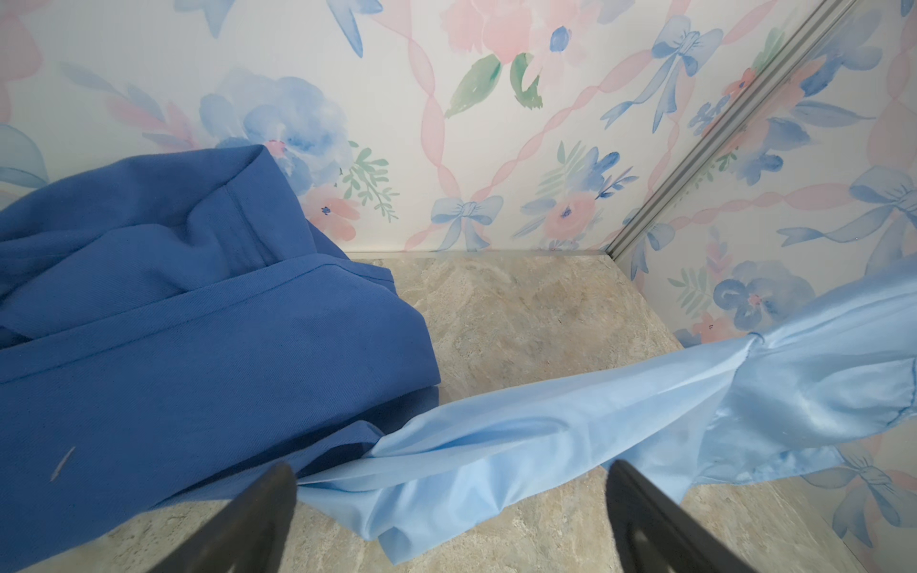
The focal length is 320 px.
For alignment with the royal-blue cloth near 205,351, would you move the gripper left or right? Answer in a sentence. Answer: Relative to my fingers, the royal-blue cloth near 205,351 is on my left.
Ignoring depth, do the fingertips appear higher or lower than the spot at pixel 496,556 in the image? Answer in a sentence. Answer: The fingertips are higher in the image.
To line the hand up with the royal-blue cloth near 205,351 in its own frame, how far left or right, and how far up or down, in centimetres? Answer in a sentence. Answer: Aligning the claw with the royal-blue cloth near 205,351 in gripper coordinates takes 19.5 cm to the left and 6.7 cm down.
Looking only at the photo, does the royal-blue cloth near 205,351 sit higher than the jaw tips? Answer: Yes.
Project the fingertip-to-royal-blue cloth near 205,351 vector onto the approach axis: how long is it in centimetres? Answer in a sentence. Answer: Moving straight along its axis, the tool tip reaches the level of the royal-blue cloth near 205,351 after 15.2 cm.
